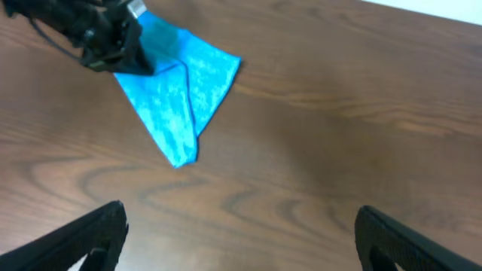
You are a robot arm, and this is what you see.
jaw tips to the cloth near (176, 97) forward along the gripper's axis (centimeters): 36.5
the cloth near (176, 97) lateral side vs the fingertips: left
